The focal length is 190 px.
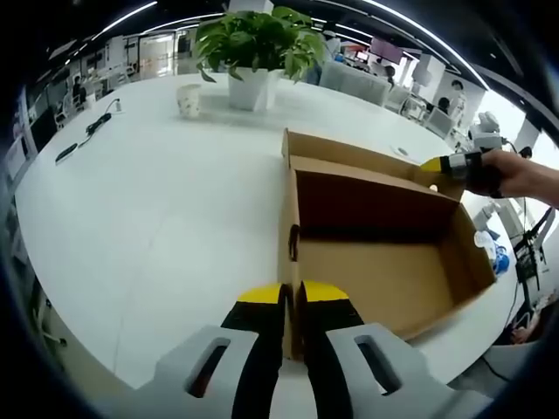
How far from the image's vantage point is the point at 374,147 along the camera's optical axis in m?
0.447

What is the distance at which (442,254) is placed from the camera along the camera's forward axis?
221 millimetres

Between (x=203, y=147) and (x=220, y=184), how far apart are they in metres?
0.117

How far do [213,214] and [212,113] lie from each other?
1.108ft

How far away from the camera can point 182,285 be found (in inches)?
6.23

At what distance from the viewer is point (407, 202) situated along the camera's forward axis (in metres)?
0.196

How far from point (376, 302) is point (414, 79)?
155.85 inches

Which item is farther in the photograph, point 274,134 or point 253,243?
point 274,134

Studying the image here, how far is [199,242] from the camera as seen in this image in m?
0.197

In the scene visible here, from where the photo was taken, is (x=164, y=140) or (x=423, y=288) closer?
(x=423, y=288)

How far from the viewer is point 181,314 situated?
0.137 m

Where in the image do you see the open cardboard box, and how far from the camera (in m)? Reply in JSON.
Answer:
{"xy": [376, 253], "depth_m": 0.212}

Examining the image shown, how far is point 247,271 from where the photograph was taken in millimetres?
186

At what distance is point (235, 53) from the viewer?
12.14 inches

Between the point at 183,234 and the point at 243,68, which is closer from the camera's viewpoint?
the point at 183,234

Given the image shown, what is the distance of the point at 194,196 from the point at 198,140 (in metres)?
0.157

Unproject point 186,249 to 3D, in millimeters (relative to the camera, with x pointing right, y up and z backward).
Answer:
(-116, -53, -186)

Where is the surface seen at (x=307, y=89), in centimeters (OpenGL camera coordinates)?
(9.4, 53.6, -75.4)
